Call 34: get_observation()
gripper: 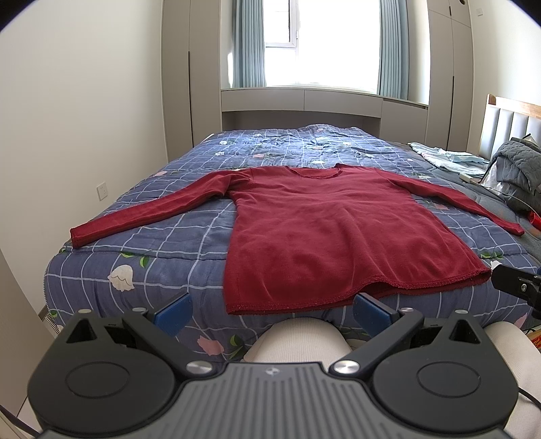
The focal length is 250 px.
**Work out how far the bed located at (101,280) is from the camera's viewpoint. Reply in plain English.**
The bed located at (101,280) sits 31.0 cm from the camera.

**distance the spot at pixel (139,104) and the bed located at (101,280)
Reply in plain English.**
The distance of the spot at pixel (139,104) from the bed located at (101,280) is about 180.2 cm.

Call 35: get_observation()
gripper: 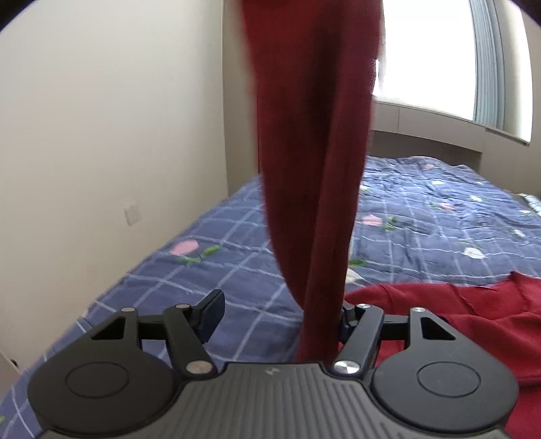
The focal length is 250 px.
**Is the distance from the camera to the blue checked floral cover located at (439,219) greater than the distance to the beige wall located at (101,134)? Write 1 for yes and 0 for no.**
0

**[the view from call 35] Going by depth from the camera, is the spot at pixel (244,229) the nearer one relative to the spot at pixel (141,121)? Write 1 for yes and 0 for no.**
1

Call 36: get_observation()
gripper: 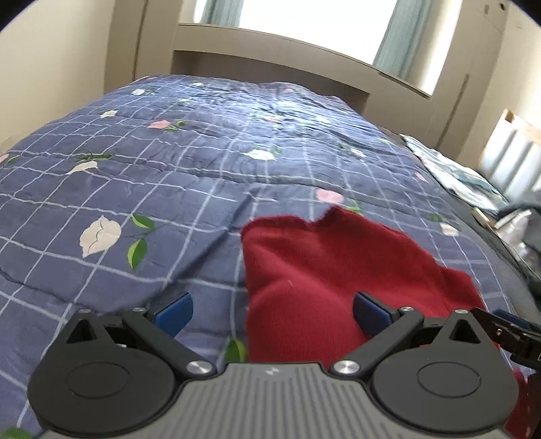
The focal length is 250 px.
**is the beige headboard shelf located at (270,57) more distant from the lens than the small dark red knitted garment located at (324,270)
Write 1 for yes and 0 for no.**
1

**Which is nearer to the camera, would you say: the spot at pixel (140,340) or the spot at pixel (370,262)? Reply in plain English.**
When the spot at pixel (140,340) and the spot at pixel (370,262) are compared by distance to the camera, the closer is the spot at pixel (140,340).

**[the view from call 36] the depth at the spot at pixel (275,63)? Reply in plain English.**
In camera coordinates, the spot at pixel (275,63) has a depth of 135.9 cm.

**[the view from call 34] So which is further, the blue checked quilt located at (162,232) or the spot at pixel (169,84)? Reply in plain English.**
When the blue checked quilt located at (162,232) and the spot at pixel (169,84) are compared by camera distance, the farther is the spot at pixel (169,84).

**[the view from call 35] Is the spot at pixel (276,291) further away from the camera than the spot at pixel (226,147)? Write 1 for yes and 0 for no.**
0

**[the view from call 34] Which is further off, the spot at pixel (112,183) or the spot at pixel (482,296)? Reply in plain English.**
Of the spot at pixel (112,183) and the spot at pixel (482,296), the camera is farther from the spot at pixel (112,183).

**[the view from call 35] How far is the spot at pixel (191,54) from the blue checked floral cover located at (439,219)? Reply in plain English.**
The 3D distance between the spot at pixel (191,54) and the blue checked floral cover located at (439,219) comes to 158.4 cm.

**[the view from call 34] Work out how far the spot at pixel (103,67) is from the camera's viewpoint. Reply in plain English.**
The range from the camera to the spot at pixel (103,67) is 103.4 cm.

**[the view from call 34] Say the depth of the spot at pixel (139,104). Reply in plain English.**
The spot at pixel (139,104) has a depth from the camera of 153.9 cm.

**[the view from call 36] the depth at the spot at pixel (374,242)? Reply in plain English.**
The spot at pixel (374,242) appears at a camera distance of 20.6 cm.

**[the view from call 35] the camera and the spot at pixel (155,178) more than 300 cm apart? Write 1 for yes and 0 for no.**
0

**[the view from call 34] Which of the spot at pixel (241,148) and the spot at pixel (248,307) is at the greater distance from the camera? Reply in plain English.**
Seen from the camera, of the spot at pixel (241,148) and the spot at pixel (248,307) the further one is the spot at pixel (241,148).

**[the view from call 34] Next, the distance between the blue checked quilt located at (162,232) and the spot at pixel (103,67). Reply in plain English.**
Going straight from the blue checked quilt located at (162,232) to the spot at pixel (103,67) covers 150.0 cm.

